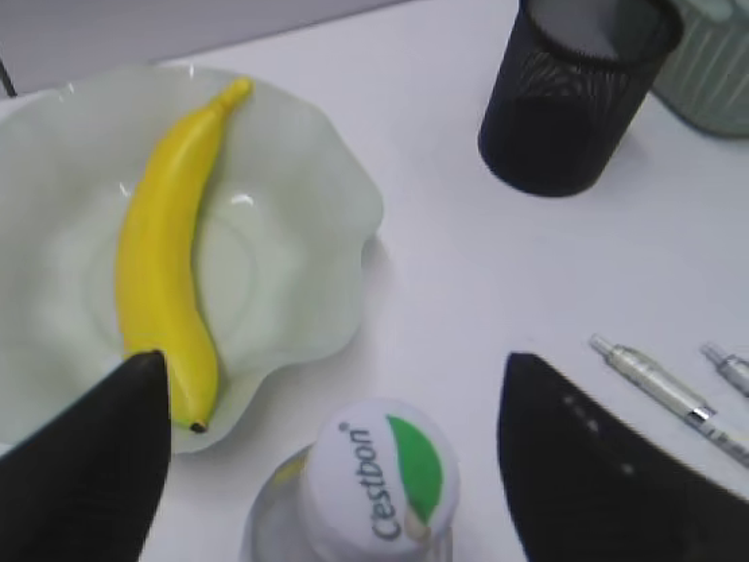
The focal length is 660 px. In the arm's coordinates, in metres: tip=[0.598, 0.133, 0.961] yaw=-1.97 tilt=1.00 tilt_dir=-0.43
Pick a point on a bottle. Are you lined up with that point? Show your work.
Bottle: pixel (364, 499)
Where the gripper would land if it went straight down: (323, 438)
Offset right in the image: about 0.008 m
Offset up in the image: about -0.012 m
Image right, in the arm's axes = (cos(yaw), sin(yaw)) = (cos(-1.97), sin(-1.97)) = (-0.389, -0.921)
Image up, in the arm's axes = (-sin(yaw), cos(yaw)) = (0.921, -0.389)
Move = offset right * image right + offset up * image up = 0.008 * (-0.389, -0.921) + (-0.012) * (0.921, -0.389) = (-0.014, -0.003) m
Target = tip + move = (0.598, 0.133) + (-0.014, -0.003) = (0.584, 0.130) m
Distance to move = sqrt((-0.014)^2 + (-0.003)^2) = 0.014 m
Lined up (within 0.02 m)? 0.014 < 0.02, so yes
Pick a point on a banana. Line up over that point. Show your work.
Banana: pixel (160, 320)
Where the gripper would land if it went straight down: (323, 438)
Offset right in the image: about -0.064 m
Offset up in the image: about 0.091 m
Image right, in the arm's axes = (cos(yaw), sin(yaw)) = (cos(-1.97), sin(-1.97)) = (-0.389, -0.921)
Image up, in the arm's axes = (-sin(yaw), cos(yaw)) = (0.921, -0.389)
Move = offset right * image right + offset up * image up = -0.064 * (-0.389, -0.921) + 0.091 * (0.921, -0.389) = (0.109, 0.024) m
Target = tip + move = (0.598, 0.133) + (0.109, 0.024) = (0.707, 0.157) m
Distance to move = sqrt(0.109^2 + 0.024^2) = 0.112 m
Lined up to begin with (within 0.02 m)? 0.112 >= 0.02, so no
